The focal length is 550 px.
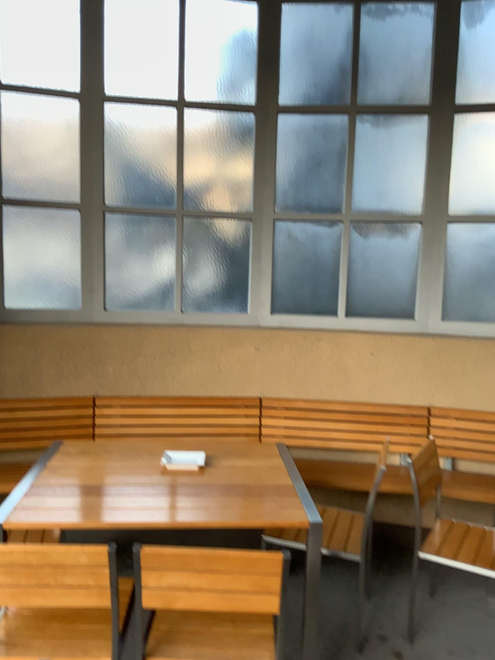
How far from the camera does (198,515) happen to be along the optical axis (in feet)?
6.50

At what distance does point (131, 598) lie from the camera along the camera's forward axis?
74.4 inches

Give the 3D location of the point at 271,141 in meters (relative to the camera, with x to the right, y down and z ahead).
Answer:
(0.16, -1.21, 3.64)

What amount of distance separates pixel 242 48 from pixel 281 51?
259 millimetres

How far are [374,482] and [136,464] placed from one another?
3.44ft

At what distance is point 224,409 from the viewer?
3.60m

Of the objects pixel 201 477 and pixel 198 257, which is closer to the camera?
pixel 201 477

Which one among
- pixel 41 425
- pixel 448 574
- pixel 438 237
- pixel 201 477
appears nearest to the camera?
pixel 201 477

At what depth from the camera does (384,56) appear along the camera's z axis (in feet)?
11.7

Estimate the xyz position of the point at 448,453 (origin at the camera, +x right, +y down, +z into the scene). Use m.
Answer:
(1.28, 0.83, 3.46)

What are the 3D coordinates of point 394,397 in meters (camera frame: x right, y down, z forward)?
(0.98, 0.49, 3.60)

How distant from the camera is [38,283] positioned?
3570mm

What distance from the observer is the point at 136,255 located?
369cm

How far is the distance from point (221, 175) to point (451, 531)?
2536 mm

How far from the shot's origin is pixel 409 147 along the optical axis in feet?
11.9

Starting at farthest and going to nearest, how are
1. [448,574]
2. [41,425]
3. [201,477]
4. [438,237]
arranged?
[438,237] → [41,425] → [448,574] → [201,477]

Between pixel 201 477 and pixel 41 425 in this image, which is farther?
pixel 41 425

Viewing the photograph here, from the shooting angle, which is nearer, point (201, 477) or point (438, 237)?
point (201, 477)

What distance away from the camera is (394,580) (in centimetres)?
292

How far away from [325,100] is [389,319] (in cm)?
153

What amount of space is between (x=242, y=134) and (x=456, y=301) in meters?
1.82

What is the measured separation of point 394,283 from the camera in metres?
3.71

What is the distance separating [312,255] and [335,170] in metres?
0.59
